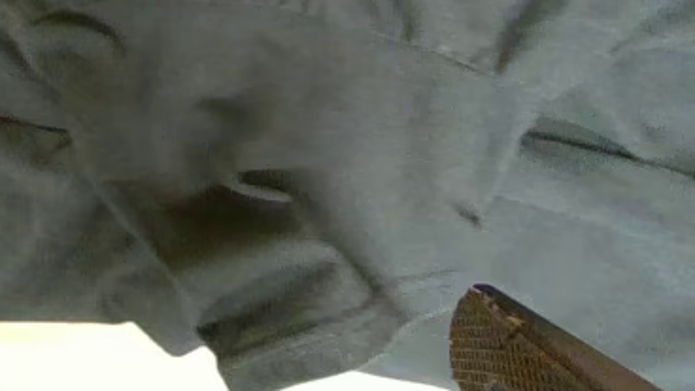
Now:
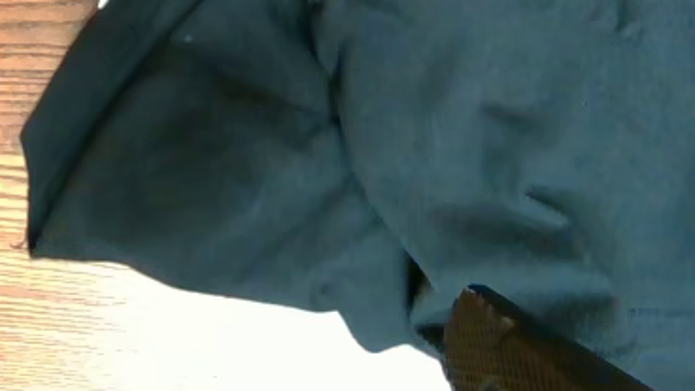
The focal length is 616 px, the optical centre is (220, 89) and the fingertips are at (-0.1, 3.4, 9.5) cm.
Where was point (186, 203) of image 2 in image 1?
out of view
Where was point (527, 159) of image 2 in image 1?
[245, 145]
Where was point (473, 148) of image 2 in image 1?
[195, 142]
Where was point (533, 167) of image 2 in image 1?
[251, 151]
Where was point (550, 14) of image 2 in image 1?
[242, 4]
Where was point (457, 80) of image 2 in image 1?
[166, 79]
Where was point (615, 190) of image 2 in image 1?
[330, 163]
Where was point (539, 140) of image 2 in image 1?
[254, 125]
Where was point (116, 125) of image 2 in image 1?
out of view
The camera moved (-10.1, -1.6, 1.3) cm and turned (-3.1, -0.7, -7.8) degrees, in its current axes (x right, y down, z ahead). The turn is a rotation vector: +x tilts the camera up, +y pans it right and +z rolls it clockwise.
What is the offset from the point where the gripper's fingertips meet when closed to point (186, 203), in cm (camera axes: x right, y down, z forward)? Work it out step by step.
Match in image 1: out of view, so can't triangulate
Estimated depth: about 24.9 cm
Right of the camera = (x - centre x) * depth / focal length = (186 - 220) * 24.9 / 616 = -1.4 cm
Down from the camera = (y - centre y) * depth / focal length = (203 - 89) * 24.9 / 616 = 4.6 cm
From the fingertips = (right, down, depth) - fingertips = (-1.4, 4.6, 24.9) - (-0.1, 3.4, 9.5) = (-1.3, 1.2, 15.4) cm
Would the fingertips close on that exact spot? no
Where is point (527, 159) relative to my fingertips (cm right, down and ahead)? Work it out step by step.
Match in image 1: (245, 145)
Lens distortion: small
Corrected for the turn = (245, 145) rotated by (3.1, 0.7, 7.8) degrees = (247, 115)
Disparity in x = 247 - 527 = -280 px
Pixels from centre = 247 - 220 = 27 px
Depth = (focal length * move right - pixels from centre * move ahead) / disparity = (616 * (-10.1) - 27 * 1.3) / (-280) = (-6221.6 - 35.1) / (-280) = -6256.7 / (-280) = 22.3 cm
Right of the camera = (x - centre x) * depth / focal length = (527 - 220) * 22.3 / 616 = 11.1 cm
Down from the camera = (y - centre y) * depth / focal length = (159 - 89) * 22.3 / 616 = 2.5 cm
From the fingertips = (right, down, depth) - fingertips = (11.1, 2.5, 22.3) - (-0.1, 3.4, 9.5) = (11.2, -0.9, 12.8) cm
Would the fingertips close on that exact spot? no
